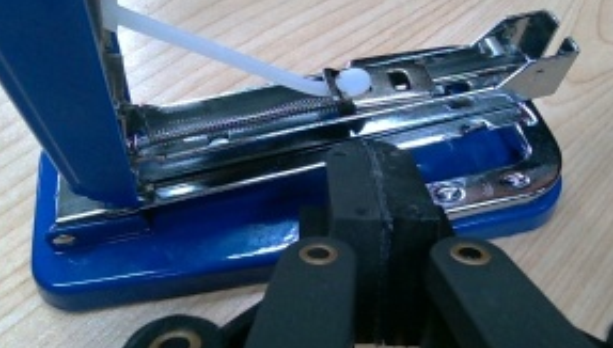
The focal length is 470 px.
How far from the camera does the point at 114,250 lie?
0.344ft

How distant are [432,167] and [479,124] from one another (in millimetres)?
16

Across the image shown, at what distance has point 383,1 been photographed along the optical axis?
177 mm

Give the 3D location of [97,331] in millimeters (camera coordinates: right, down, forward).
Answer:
(-47, 36, 105)

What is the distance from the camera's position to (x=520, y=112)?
119 millimetres

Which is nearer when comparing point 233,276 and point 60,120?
point 60,120

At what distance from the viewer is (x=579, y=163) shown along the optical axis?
135 millimetres

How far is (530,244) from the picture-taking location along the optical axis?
120 mm

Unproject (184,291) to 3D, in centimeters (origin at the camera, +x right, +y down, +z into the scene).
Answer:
(-2.8, 2.7, 10.8)

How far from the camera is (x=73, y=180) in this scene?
0.301 feet

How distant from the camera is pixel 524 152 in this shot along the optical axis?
118 mm

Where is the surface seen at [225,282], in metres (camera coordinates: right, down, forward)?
(-0.019, 0.025, 0.109)

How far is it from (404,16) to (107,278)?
0.13 meters

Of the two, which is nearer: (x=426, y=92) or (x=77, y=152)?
(x=77, y=152)

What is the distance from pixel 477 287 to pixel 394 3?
141 mm

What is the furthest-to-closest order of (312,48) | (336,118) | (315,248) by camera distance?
1. (312,48)
2. (336,118)
3. (315,248)

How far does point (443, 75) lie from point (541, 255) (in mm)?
54

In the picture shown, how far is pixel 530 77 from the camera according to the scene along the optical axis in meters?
0.11

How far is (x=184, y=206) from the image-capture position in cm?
11.0

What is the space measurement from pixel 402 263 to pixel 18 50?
0.07 m

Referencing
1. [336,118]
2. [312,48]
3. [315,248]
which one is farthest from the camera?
[312,48]

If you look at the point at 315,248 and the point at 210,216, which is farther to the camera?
the point at 210,216
